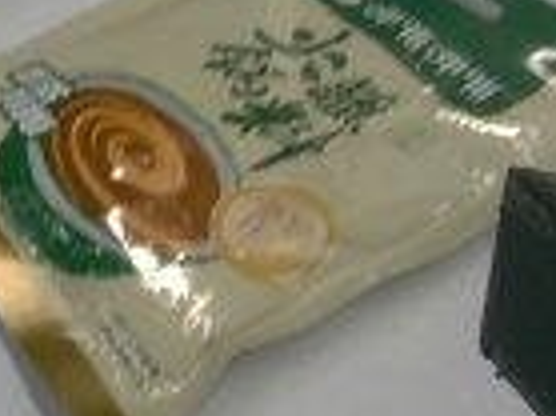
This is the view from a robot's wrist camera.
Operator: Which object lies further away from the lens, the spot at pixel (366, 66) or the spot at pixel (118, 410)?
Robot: My answer is the spot at pixel (366, 66).
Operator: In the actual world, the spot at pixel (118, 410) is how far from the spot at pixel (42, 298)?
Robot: 3.2 cm
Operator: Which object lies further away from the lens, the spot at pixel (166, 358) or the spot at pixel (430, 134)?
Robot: The farther one is the spot at pixel (430, 134).
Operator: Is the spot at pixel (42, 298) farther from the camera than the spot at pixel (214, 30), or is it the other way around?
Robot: The farther one is the spot at pixel (214, 30).
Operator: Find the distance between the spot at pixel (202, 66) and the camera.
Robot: The depth is 24.4 cm.
